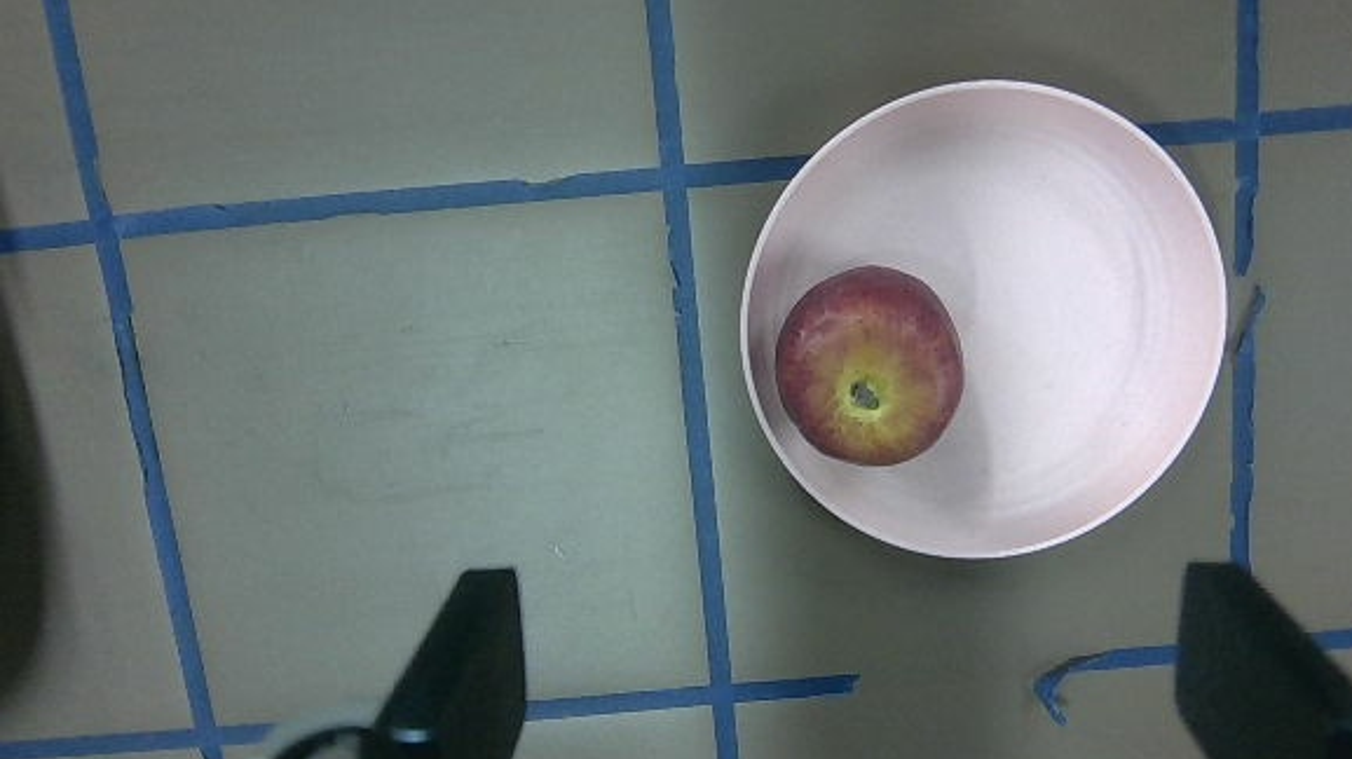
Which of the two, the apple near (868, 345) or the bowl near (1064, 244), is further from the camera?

the bowl

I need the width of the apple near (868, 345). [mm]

approx. 68 millimeters

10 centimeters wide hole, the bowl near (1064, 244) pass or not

no

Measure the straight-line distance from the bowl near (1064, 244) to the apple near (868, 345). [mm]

approx. 117 millimeters

